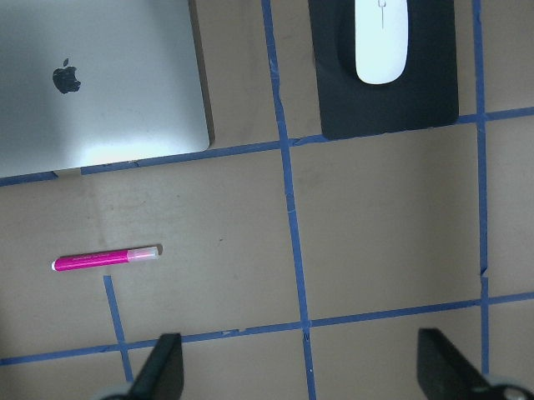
Q1. Is the gripper currently to the right of the mouse, so that it must move left? Answer yes or no.
A1. No

Q2. Find the depth of the mouse. In cm, please.
A2. 41.6 centimetres

Q3. In the gripper's frame, where vertically is the mouse compared with the gripper's line of pointing? In cm, please.
A3. Up: 22.1 centimetres

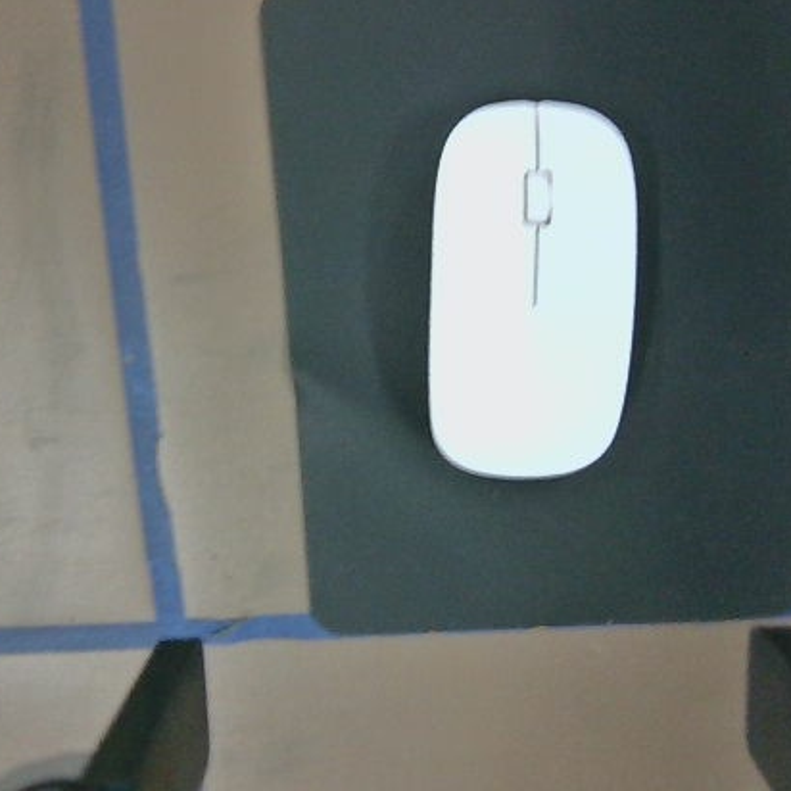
Q4. Is the gripper currently to the right of the mouse, so that it must move left? Answer yes or no.
A4. No

Q5. Find the depth of the mouse. In cm, please.
A5. 25.2 centimetres

Q6. In the gripper's frame, where vertically is the mouse compared with the gripper's line of pointing? In cm, please.
A6. Up: 5.1 centimetres

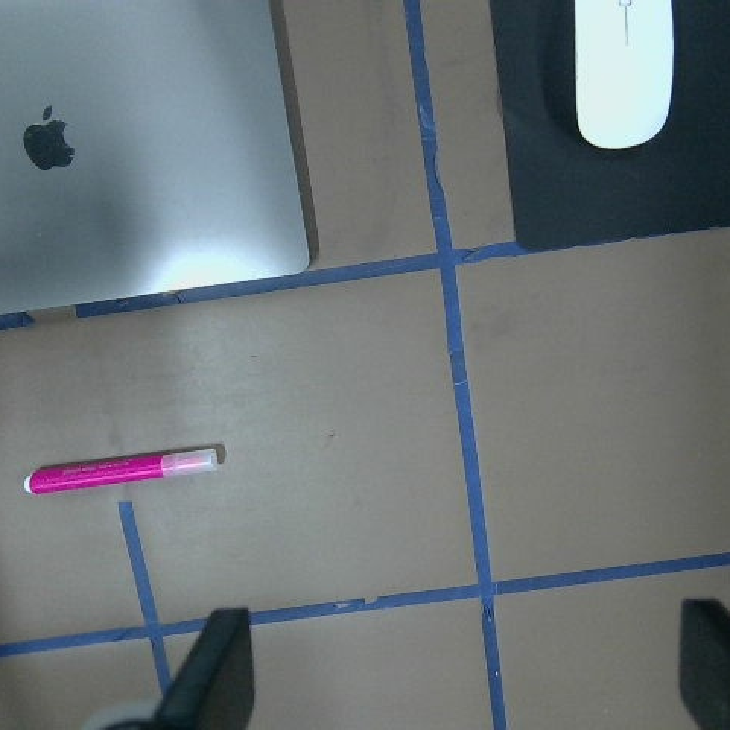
Q7. Is the gripper currently to the right of the mouse, so that it must move left? Answer yes or no.
A7. No

Q8. Find the depth of the mouse. In cm, please.
A8. 41.3 centimetres

Q9. In the gripper's frame, where vertically is the mouse compared with the gripper's line of pointing? In cm, please.
A9. Up: 22.0 centimetres

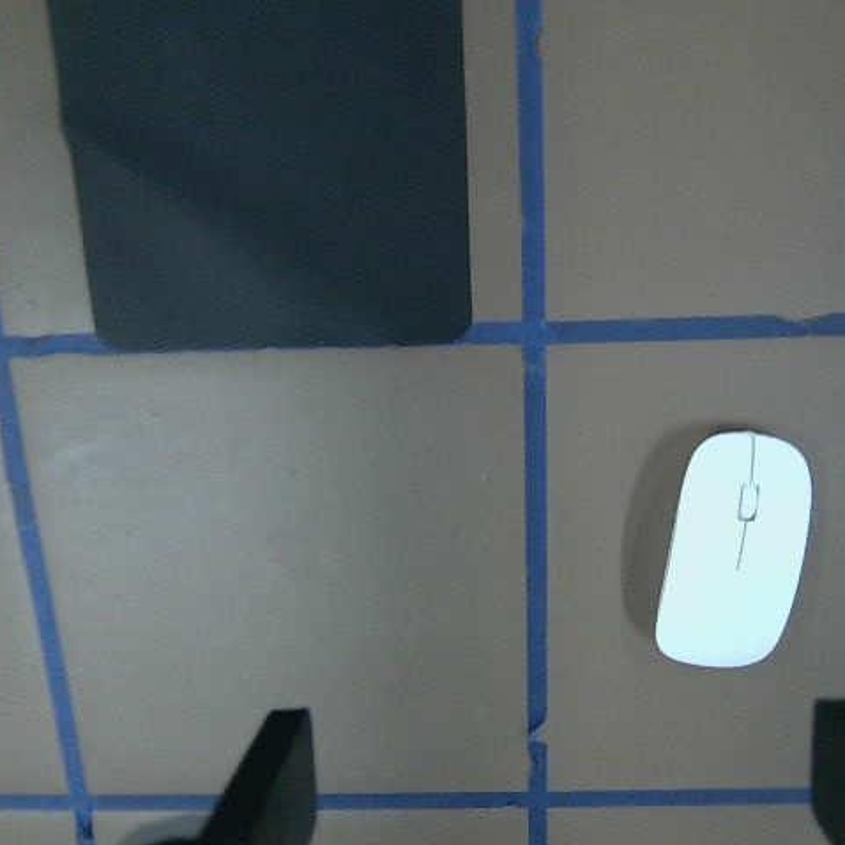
Q10. Is the gripper currently to the right of the mouse, so that it must move left? Answer yes or no.
A10. No

Q11. Find the depth of the mouse. In cm, please.
A11. 35.2 centimetres

